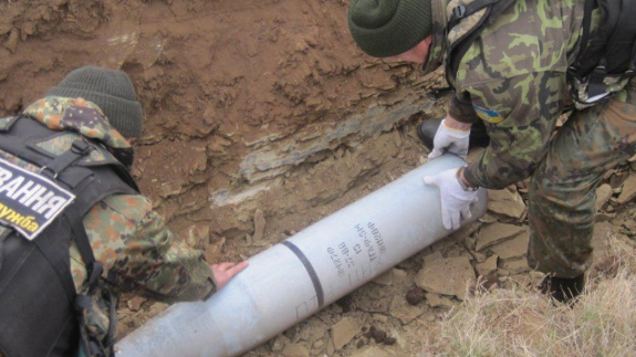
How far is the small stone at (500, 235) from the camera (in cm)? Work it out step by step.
Endpoints: (475, 248), (526, 226)
Real size: about 37.7 cm
Size in pixels = sqrt((526 - 475)^2 + (248 - 226)^2) = 56 px
Focal length: about 660 px
Depth = focal length * real size / size in pixels = 660 * 37.7 / 56 = 444.3 cm
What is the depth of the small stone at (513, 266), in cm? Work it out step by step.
Endpoints: (497, 270), (529, 266)
Real size: about 20.8 cm
Size in pixels = sqrt((529 - 497)^2 + (270 - 266)^2) = 32 px
Depth = focal length * real size / size in pixels = 660 * 20.8 / 32 = 429.0 cm
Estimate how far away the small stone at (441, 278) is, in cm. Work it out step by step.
Endpoints: (414, 278), (475, 278)
Real size: about 39.2 cm
Size in pixels = 475 - 414 = 61 px
Depth = focal length * real size / size in pixels = 660 * 39.2 / 61 = 424.1 cm
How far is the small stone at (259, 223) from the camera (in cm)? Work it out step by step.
Endpoints: (259, 209), (259, 242)
Real size: about 22.1 cm
Size in pixels = 242 - 209 = 33 px
Depth = focal length * real size / size in pixels = 660 * 22.1 / 33 = 442.0 cm
